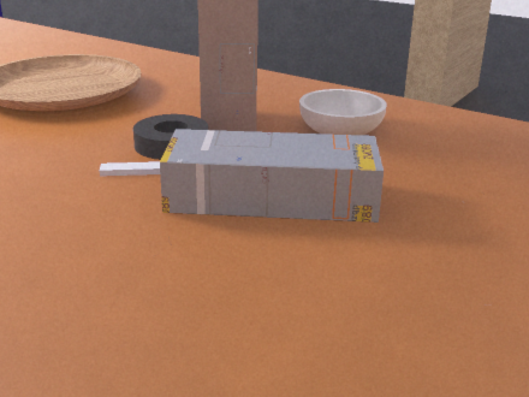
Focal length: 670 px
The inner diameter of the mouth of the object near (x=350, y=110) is 3.0 in.
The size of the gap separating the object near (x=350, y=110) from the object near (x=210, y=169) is 3.2 in.
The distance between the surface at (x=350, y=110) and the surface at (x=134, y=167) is 9.8 in.
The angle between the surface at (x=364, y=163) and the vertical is 89°.
